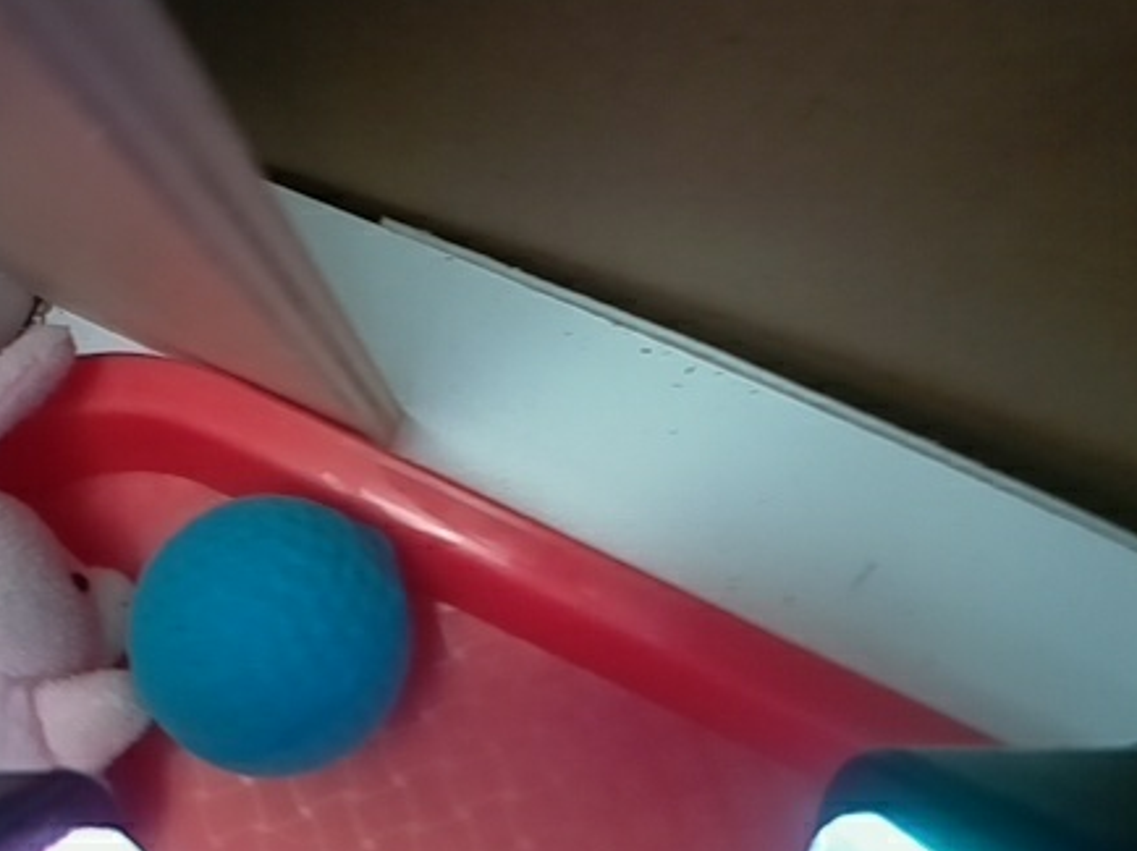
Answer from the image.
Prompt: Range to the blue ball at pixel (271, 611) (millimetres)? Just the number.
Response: 124

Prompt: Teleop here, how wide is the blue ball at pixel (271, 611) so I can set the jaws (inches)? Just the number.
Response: 1.6

